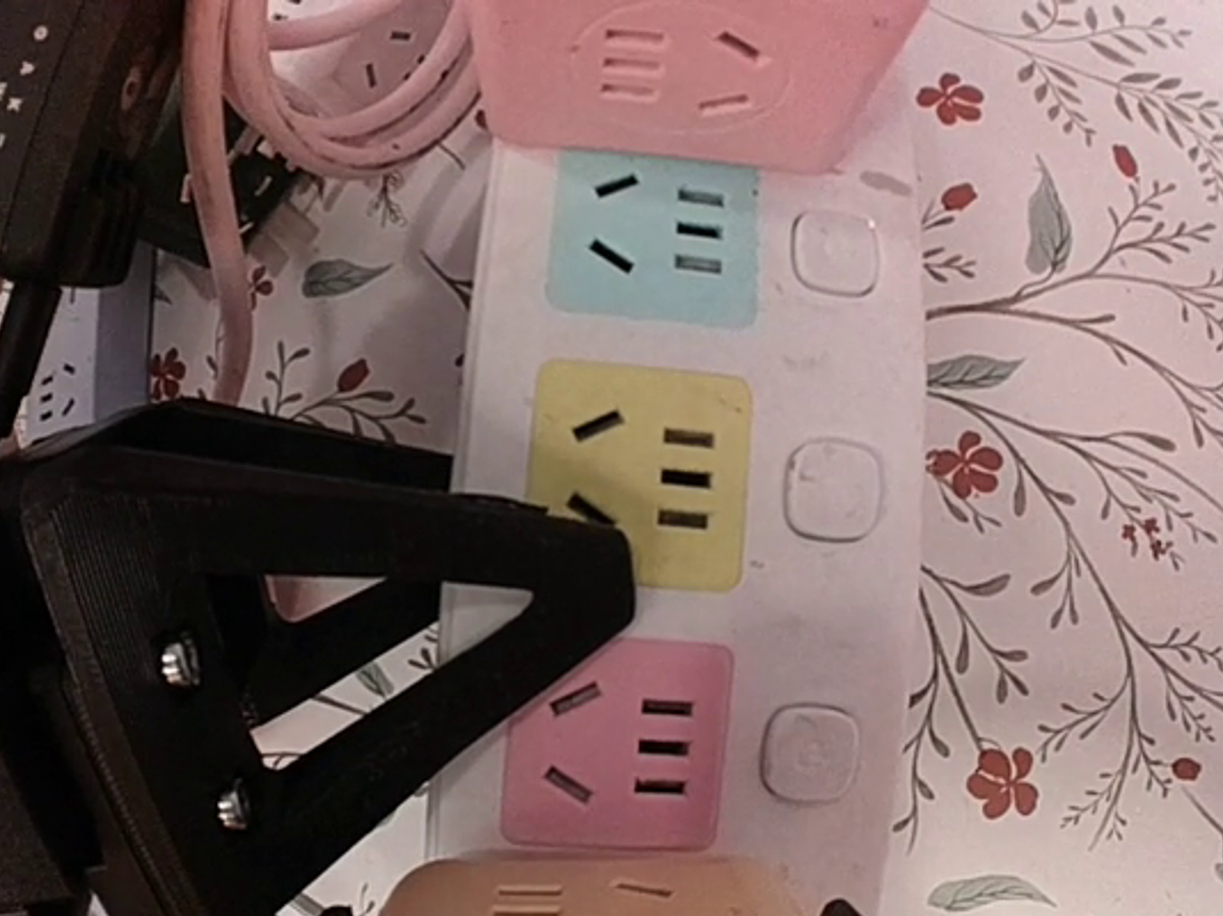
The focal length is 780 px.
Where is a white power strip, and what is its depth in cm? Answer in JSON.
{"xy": [699, 360], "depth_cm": 11.7}
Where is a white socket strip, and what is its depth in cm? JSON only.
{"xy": [816, 619], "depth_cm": 11.3}
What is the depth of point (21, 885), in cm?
6.9
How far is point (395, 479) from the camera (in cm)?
14.1
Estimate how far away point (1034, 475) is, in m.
0.157
